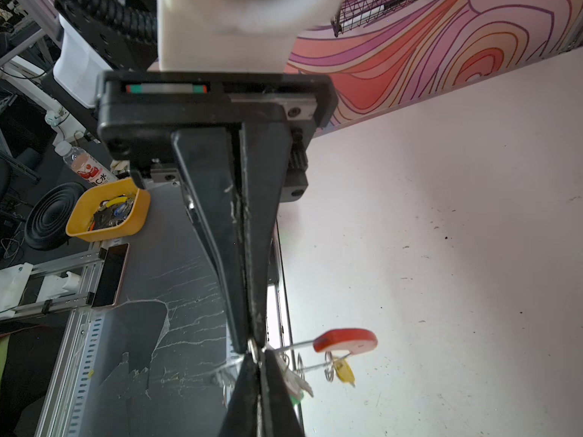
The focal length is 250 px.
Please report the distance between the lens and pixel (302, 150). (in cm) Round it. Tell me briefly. Close to 15 cm.
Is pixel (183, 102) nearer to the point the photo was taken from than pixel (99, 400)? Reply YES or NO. YES
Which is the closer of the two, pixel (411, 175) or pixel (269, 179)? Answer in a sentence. I'd say pixel (269, 179).
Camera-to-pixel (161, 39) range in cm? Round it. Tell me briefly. Close to 8 cm.
